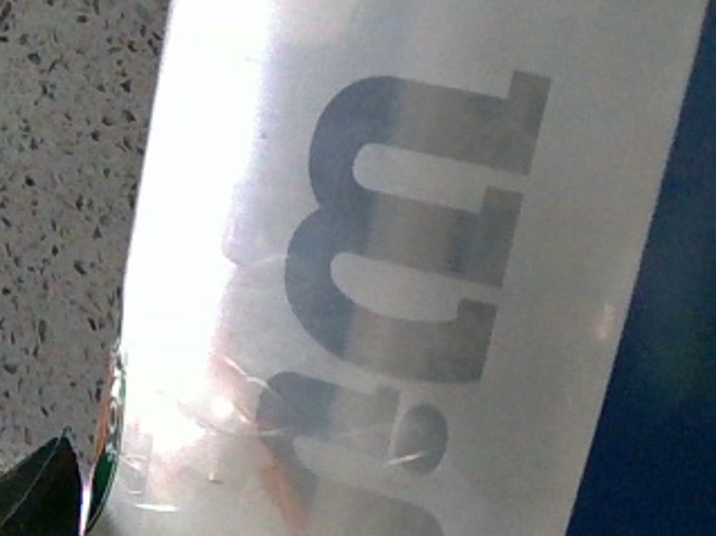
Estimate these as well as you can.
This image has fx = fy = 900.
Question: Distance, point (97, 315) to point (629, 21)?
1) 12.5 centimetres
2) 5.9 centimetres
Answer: 1) 12.5 centimetres

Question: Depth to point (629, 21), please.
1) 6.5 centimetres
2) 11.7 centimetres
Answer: 1) 6.5 centimetres

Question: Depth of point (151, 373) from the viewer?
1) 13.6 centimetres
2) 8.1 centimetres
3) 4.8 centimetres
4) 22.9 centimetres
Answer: 2) 8.1 centimetres

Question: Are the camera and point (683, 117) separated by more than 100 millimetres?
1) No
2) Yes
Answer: 1) No

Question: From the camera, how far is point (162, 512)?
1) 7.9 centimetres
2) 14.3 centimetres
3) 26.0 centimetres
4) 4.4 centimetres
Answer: 1) 7.9 centimetres

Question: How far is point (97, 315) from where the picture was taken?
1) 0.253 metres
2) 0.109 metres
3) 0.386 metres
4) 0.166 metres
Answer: 4) 0.166 metres

